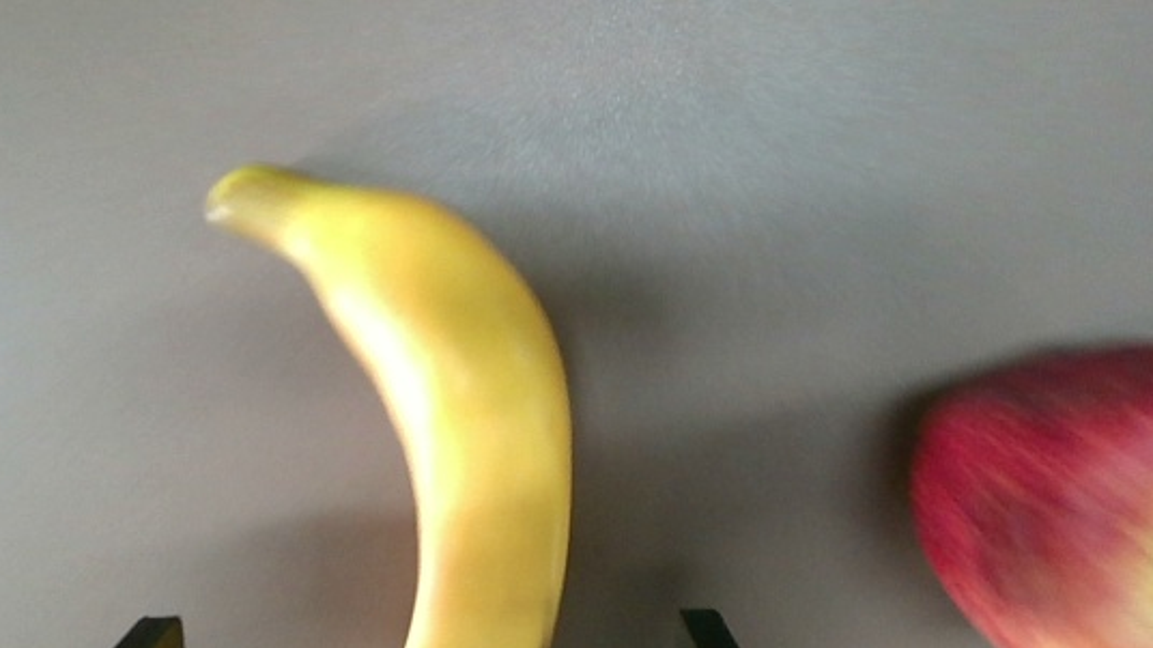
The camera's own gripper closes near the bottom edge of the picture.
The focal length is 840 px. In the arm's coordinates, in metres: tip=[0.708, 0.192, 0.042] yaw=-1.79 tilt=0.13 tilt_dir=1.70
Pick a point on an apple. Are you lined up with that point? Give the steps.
Apple: pixel (1044, 453)
Spot straight below the gripper: (444, 609)
Gap right in the picture ~ 0.109 m
Gap up in the picture ~ 0.040 m
Picture right, in the arm's axes = (cos(yaw), sin(yaw)) = (cos(-1.79), sin(-1.79)) = (-0.217, -0.976)
Picture up, in the arm's axes = (-sin(yaw), cos(yaw)) = (0.976, -0.217)
Move = gap right * picture right + gap up * picture up = 0.109 * (-0.217, -0.976) + 0.040 * (0.976, -0.217) = (0.015, -0.115) m
New position = tip + move = (0.708, 0.192) + (0.015, -0.115) = (0.723, 0.077) m
Distance to move = sqrt(0.015**2 + (-0.115)**2) = 0.116 m
Lined up (within 0.02 m)? 0.116 >= 0.02, so no
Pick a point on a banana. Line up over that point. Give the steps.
Banana: pixel (446, 328)
Spot straight below the gripper: (444, 609)
Gap right in the picture ~ 0.001 m
Gap up in the picture ~ 0.059 m
Picture right, in the arm's axes = (cos(yaw), sin(yaw)) = (cos(-1.79), sin(-1.79)) = (-0.217, -0.976)
Picture up, in the arm's axes = (-sin(yaw), cos(yaw)) = (0.976, -0.217)
Move = gap right * picture right + gap up * picture up = 0.001 * (-0.217, -0.976) + 0.059 * (0.976, -0.217) = (0.057, -0.014) m
New position = tip + move = (0.708, 0.192) + (0.057, -0.014) = (0.765, 0.178) m
Distance to move = sqrt(0.057**2 + (-0.014)**2) = 0.059 m
Lined up before the move (within 0.02 m)? 0.059 >= 0.02, so no
